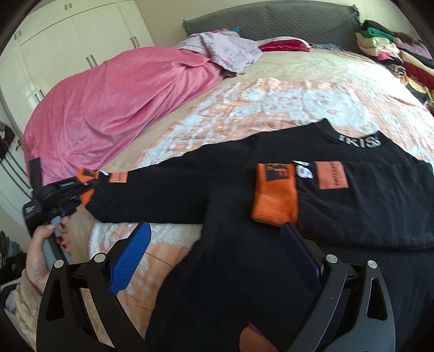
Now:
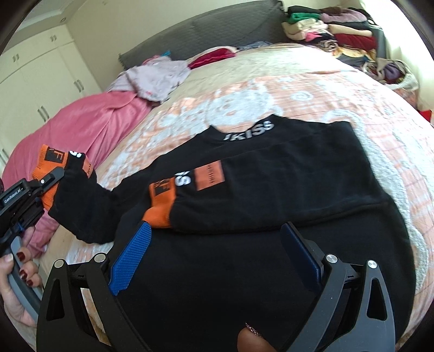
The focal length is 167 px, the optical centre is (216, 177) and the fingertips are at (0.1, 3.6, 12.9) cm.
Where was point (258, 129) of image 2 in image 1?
[370, 141]
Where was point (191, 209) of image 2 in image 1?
[320, 210]
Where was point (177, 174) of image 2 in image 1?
[296, 162]
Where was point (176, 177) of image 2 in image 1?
[297, 165]
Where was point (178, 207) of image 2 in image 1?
[306, 204]
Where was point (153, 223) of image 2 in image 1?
[270, 219]
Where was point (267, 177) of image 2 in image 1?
[383, 196]
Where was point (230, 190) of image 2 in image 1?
[356, 200]
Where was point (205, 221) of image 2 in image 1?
[337, 228]
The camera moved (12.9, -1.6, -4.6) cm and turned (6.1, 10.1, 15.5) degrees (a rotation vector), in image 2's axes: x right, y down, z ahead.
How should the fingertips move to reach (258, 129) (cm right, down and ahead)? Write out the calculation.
In image 1: (370, 141)
Lens distortion: too large to triangulate
Estimated depth: about 28.3 cm
Right of the camera: about 7.6 cm
Down from the camera: about -8.7 cm
From the fingertips = (right, down, depth) - fingertips = (7.6, -8.7, 28.3) - (0.1, 3.6, 12.9) = (7.5, -12.3, 15.4) cm
Between the fingers? no
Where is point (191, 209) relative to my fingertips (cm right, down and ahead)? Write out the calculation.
In image 1: (320, 210)
Lens distortion: too large to triangulate
Estimated depth: about 21.3 cm
Right of the camera = (x - centre x) * depth / focal length = (191 - 216) * 21.3 / 167 = -3.2 cm
Down from the camera = (y - centre y) * depth / focal length = (209 - 177) * 21.3 / 167 = 4.1 cm
From the fingertips = (right, down, depth) - fingertips = (-3.2, 4.1, 21.3) - (0.1, 3.6, 12.9) = (-3.3, 0.5, 8.4) cm
Between the fingers? no
